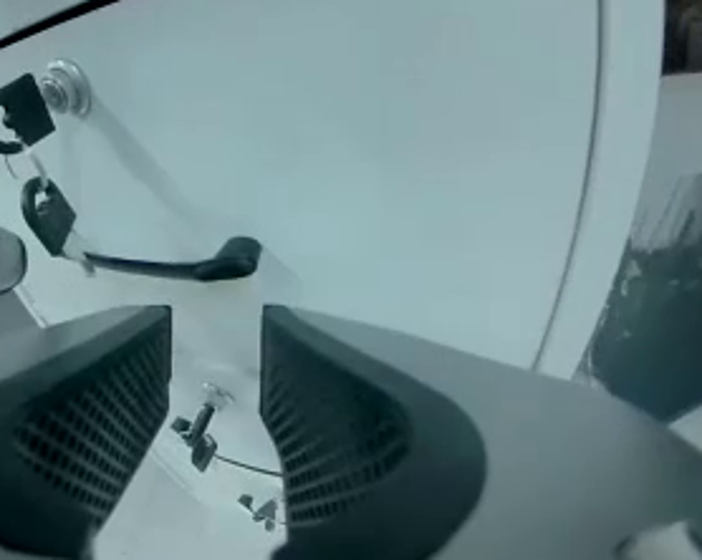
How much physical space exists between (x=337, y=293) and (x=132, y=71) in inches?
3.82

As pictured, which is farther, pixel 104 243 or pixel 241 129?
pixel 104 243

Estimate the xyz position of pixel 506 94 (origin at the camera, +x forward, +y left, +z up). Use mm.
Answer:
(79, -36, 37)

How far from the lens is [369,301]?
5.29 inches

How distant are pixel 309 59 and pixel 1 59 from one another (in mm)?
122

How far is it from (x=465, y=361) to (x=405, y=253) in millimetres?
35

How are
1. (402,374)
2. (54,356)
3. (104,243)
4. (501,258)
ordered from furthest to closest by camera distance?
(104,243) → (501,258) → (402,374) → (54,356)

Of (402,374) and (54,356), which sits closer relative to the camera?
(54,356)

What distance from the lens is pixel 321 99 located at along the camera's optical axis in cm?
8.5

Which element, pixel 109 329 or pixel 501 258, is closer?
pixel 109 329

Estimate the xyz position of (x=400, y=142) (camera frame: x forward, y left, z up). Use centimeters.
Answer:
(9.1, -1.3, 3.2)

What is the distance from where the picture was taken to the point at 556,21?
2.60 inches

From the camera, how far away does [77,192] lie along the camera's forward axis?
0.13 metres

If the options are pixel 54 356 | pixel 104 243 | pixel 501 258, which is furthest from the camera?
pixel 104 243

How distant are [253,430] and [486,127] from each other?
222mm

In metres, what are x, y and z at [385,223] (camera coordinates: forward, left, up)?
(0.110, -0.010, 0.015)

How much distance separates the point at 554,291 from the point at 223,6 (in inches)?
4.74

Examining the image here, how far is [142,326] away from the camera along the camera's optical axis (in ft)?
0.29

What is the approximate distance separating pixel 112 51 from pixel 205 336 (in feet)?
0.44

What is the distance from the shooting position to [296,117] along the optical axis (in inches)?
3.51

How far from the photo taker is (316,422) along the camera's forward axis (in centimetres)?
10.5

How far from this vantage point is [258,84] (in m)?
0.08

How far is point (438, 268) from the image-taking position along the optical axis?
119mm
